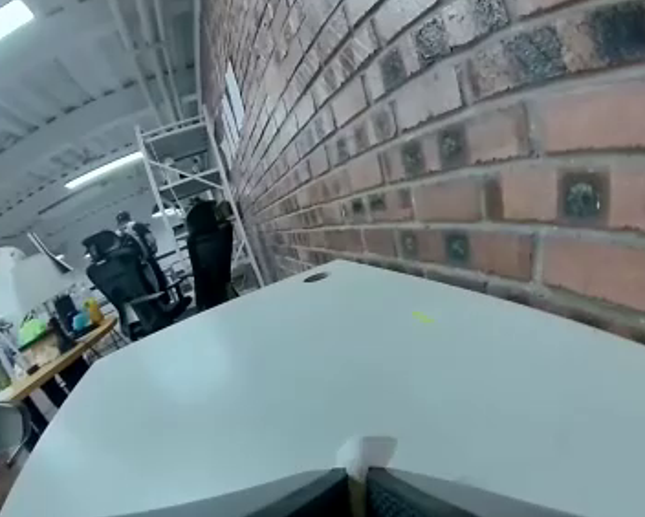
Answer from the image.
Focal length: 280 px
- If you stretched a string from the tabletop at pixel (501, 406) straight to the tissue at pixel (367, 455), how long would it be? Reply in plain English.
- About 108 millimetres, straight-line.
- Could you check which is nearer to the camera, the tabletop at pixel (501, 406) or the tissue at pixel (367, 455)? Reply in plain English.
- That's the tissue.
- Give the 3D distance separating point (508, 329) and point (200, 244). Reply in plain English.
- About 1575 millimetres, straight-line.
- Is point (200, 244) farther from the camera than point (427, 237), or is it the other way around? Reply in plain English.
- The farther one is point (200, 244).
